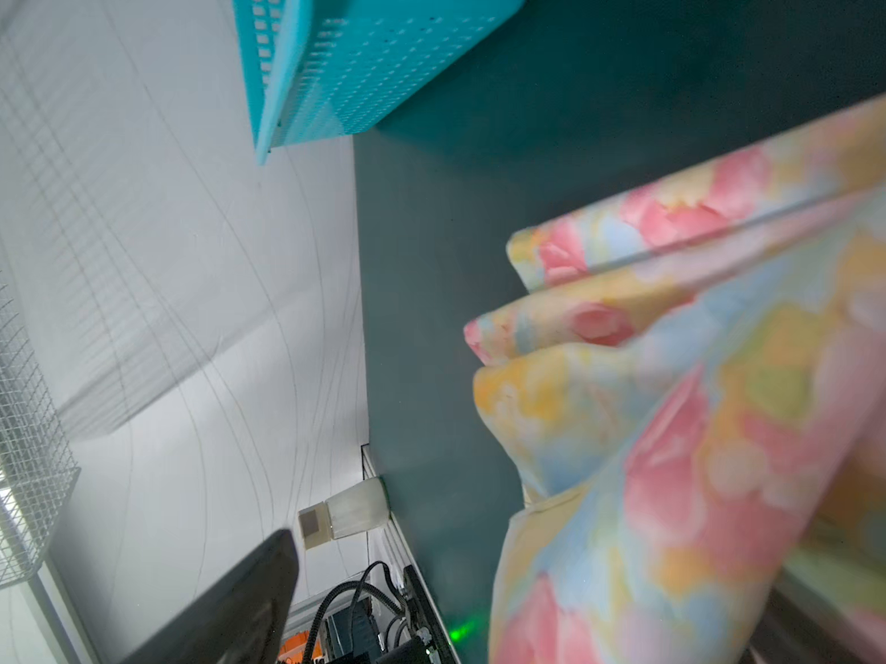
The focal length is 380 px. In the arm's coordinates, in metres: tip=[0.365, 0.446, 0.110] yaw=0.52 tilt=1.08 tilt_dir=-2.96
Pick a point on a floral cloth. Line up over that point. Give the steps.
Floral cloth: at (785, 229)
Where the gripper would land: (695, 460)
Error right in the image ≈ 0.025 m
Error up in the image ≈ 0.073 m
Image right, in the arm's axes = (cos(yaw), sin(yaw)) = (cos(0.52), sin(0.52)) = (0.868, 0.497)
Image up, in the arm's axes = (-sin(yaw), cos(yaw)) = (-0.497, 0.868)
Move = error right × image right + error up × image up = 0.025 × (0.868, 0.497) + 0.073 × (-0.497, 0.868) = (-0.015, 0.076) m
New position = tip + move = (0.365, 0.446) + (-0.015, 0.076) = (0.350, 0.522) m
Distance to move = √((-0.015)² + 0.076²) = 0.077 m
Lined up already (within 0.02 m)? 0.077 ≥ 0.02, so no
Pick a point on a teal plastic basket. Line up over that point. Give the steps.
Teal plastic basket: at (336, 60)
Where the gripper would land: (695, 460)
Error right in the image ≈ -0.132 m
Error up in the image ≈ 0.153 m
Image right, in the arm's axes = (cos(yaw), sin(yaw)) = (cos(0.52), sin(0.52)) = (0.868, 0.497)
Image up, in the arm's axes = (-sin(yaw), cos(yaw)) = (-0.497, 0.868)
Move = error right × image right + error up × image up = -0.132 × (0.868, 0.497) + 0.153 × (-0.497, 0.868) = (-0.191, 0.067) m
New position = tip + move = (0.365, 0.446) + (-0.191, 0.067) = (0.174, 0.513) m
Distance to move = √((-0.191)² + 0.067²) = 0.202 m
Lined up already (within 0.02 m)? 0.202 ≥ 0.02, so no
